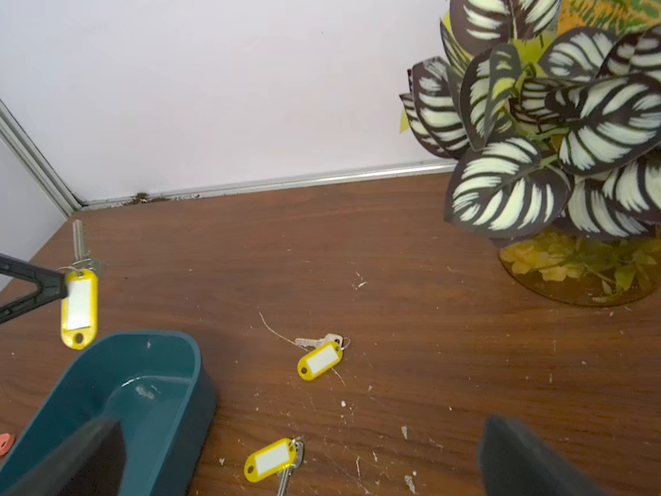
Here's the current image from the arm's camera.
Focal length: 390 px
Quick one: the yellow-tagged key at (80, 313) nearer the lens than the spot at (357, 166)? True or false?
true

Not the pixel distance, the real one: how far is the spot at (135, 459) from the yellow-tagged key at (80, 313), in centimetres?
21.4 cm

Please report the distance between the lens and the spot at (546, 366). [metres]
0.362 m

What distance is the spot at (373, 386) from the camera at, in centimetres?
38.5 cm

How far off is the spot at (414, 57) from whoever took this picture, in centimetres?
50.4 cm

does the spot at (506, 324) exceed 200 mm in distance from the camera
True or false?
true

